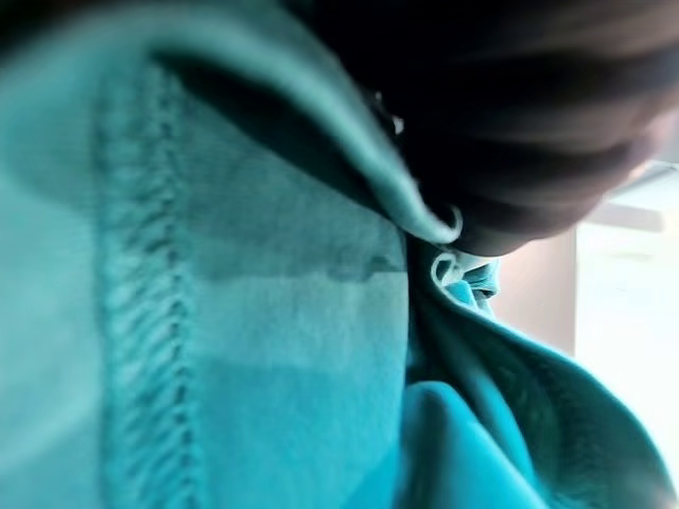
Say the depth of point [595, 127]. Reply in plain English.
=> Somewhere near 6.1 centimetres.
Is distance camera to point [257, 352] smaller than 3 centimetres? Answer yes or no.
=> no
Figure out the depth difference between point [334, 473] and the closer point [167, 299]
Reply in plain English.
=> Point [334, 473] is farther by 2.8 centimetres.
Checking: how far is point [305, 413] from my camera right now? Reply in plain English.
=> 7.7 centimetres or so.
